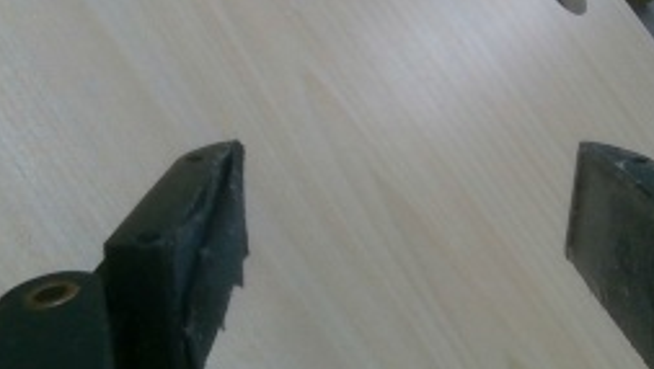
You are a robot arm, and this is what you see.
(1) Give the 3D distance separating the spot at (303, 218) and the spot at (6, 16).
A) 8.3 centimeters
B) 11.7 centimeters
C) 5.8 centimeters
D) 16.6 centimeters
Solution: B) 11.7 centimeters
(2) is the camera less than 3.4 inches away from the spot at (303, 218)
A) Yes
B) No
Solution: B) No
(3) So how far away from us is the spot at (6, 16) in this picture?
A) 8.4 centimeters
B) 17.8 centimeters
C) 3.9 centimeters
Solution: B) 17.8 centimeters
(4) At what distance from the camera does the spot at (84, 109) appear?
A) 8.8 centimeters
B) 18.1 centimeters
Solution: B) 18.1 centimeters
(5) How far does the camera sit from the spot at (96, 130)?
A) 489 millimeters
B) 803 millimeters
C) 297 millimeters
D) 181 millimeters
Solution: D) 181 millimeters
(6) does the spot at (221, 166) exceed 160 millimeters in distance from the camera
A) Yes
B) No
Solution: B) No
